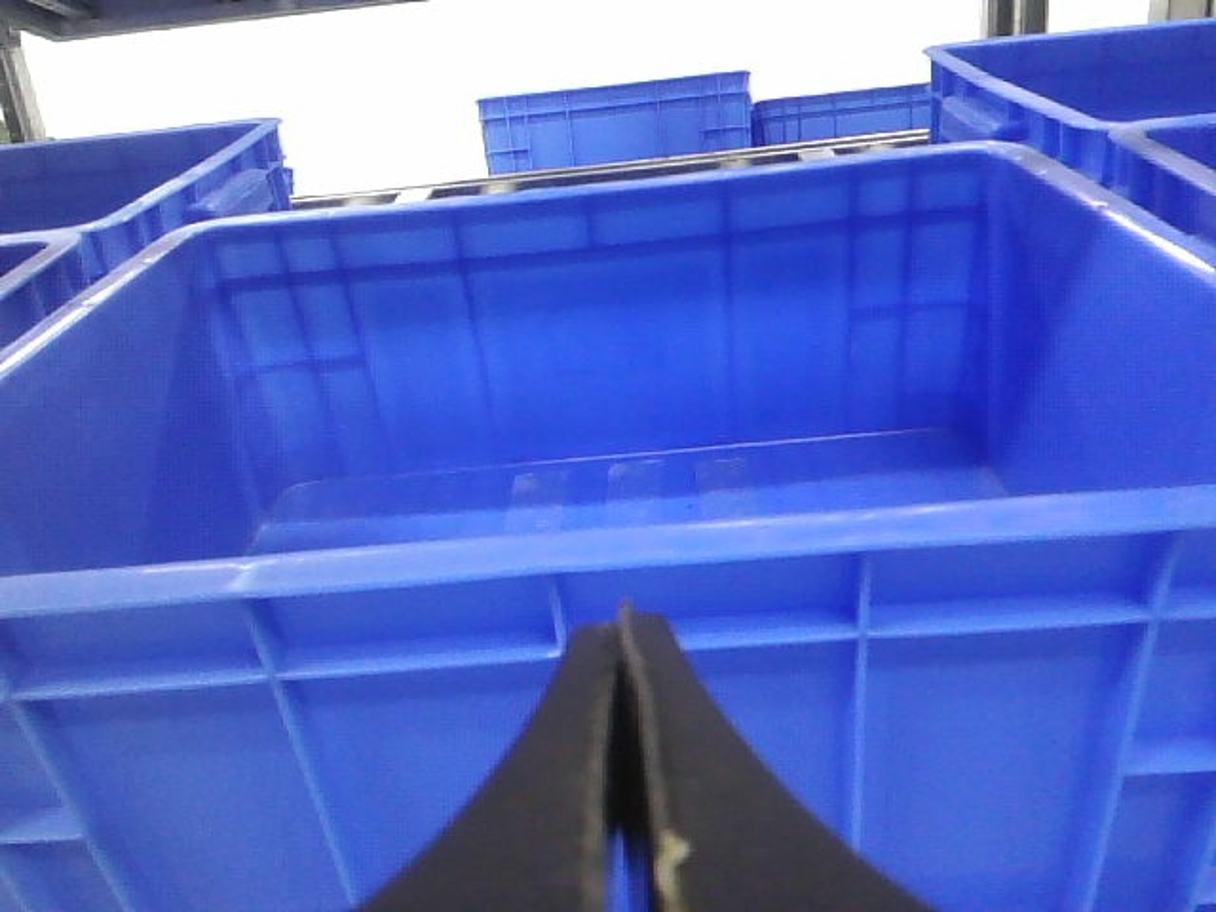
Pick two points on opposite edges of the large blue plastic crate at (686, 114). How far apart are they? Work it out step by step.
Actual span ≈ 39.3 cm
Opposite edges: (486, 137), (748, 108)
Apparent span = sqrt((748 - 486)^2 + (137 - 108)^2) = 264 px
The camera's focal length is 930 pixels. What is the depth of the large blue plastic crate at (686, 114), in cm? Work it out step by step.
Distance from the camera = focal length * actual span / apparent span = 930 * 39.3 / 264 = 138.4 cm
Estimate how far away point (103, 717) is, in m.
0.224
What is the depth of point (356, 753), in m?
0.230
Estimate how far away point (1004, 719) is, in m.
0.223
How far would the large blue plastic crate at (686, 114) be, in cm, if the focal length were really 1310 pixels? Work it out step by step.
Distance from the camera = focal length * actual span / apparent span = 1310 * 39.3 / 264 = 195.0 cm
